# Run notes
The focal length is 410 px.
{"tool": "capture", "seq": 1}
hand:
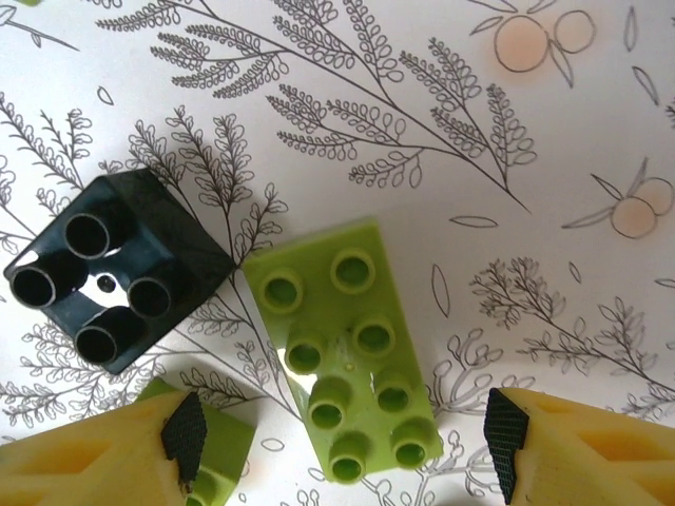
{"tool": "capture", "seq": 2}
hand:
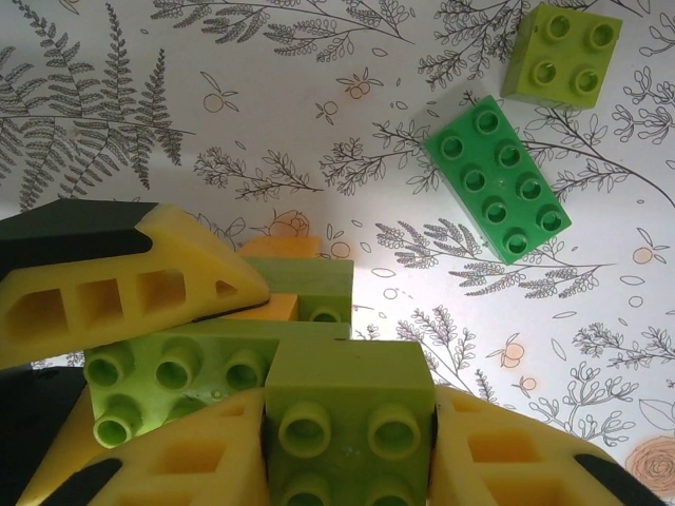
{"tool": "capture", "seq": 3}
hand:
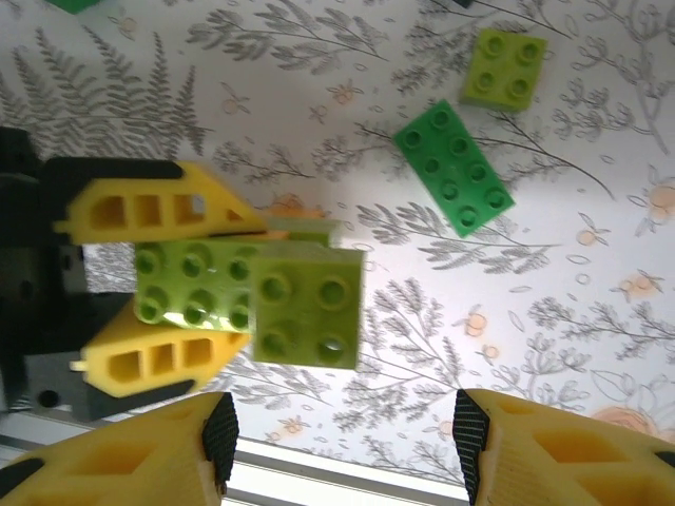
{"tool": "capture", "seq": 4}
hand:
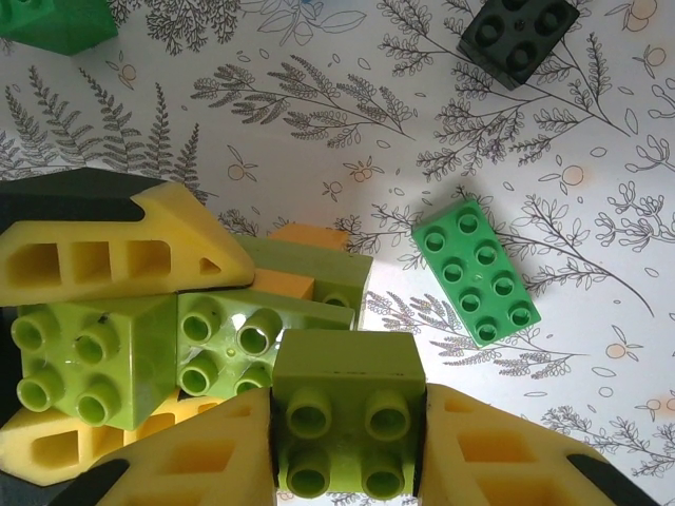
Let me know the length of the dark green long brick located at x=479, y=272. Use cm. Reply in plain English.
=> Probably 6.4 cm.
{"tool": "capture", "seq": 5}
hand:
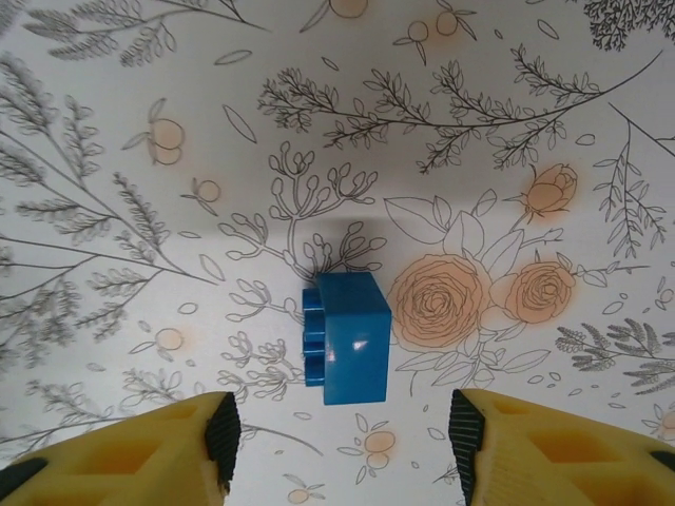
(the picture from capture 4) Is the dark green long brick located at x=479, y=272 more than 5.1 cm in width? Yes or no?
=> No.
